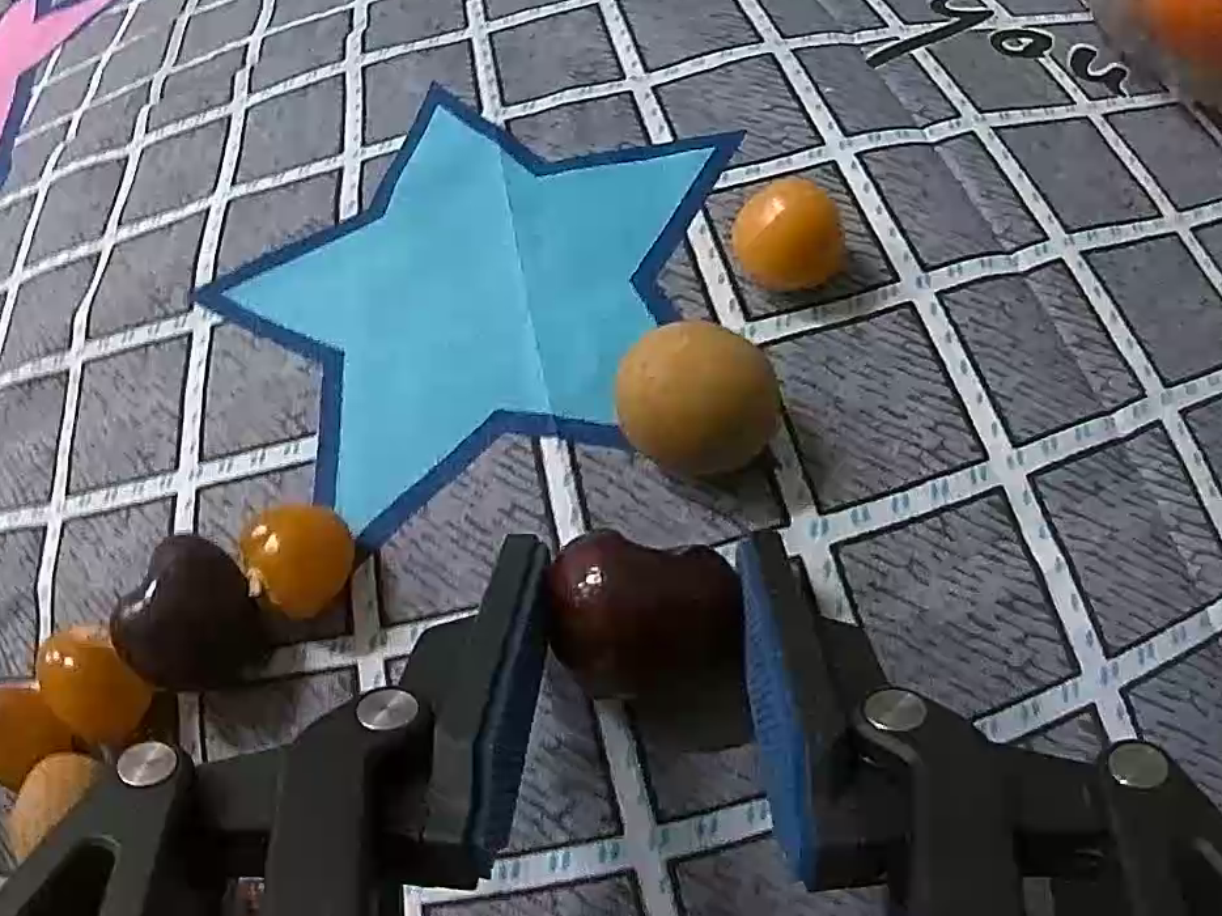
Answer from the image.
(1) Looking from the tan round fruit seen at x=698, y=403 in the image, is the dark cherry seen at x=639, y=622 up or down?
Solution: Down.
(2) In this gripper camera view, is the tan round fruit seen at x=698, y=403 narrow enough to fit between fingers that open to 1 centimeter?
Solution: No.
